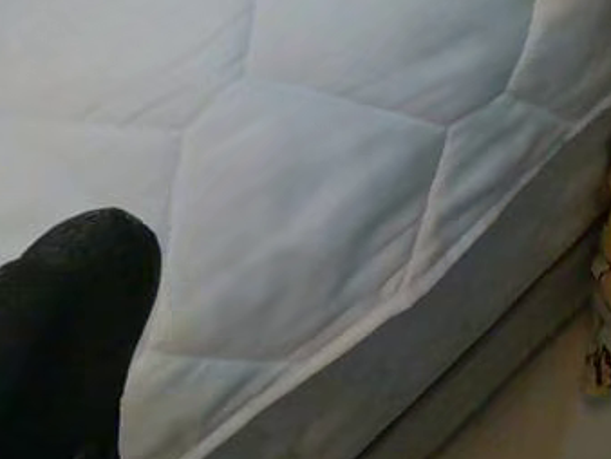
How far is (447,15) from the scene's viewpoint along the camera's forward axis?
303 millimetres

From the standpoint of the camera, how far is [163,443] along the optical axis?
29.8 cm

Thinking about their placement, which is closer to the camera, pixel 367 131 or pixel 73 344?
pixel 73 344

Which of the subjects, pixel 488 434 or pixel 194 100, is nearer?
pixel 194 100

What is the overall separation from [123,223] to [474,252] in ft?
1.031

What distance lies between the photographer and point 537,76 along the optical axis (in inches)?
12.94

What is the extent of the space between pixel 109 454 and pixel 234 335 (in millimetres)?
210

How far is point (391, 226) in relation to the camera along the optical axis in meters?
0.314

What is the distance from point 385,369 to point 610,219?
0.237 meters

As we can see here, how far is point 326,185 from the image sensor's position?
0.295 meters

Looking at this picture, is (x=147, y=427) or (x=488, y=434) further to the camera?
(x=488, y=434)

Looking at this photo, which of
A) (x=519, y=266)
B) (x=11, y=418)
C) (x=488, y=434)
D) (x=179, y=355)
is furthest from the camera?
(x=488, y=434)

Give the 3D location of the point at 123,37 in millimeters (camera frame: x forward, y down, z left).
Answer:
(302, -80, 75)

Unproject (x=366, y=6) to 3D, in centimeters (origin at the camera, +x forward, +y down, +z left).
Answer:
(29.9, -9.2, -2.5)

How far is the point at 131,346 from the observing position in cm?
9.3

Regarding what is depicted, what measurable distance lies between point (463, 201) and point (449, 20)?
0.265 feet

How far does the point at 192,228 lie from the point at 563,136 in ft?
0.632

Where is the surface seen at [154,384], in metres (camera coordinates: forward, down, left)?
(0.287, 0.059, 0.058)

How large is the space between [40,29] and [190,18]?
65 mm

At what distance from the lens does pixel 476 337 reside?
509mm

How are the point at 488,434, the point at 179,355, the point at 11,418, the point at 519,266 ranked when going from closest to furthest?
1. the point at 11,418
2. the point at 179,355
3. the point at 519,266
4. the point at 488,434

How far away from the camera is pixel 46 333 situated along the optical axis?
71mm

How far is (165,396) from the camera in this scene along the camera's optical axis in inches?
11.45
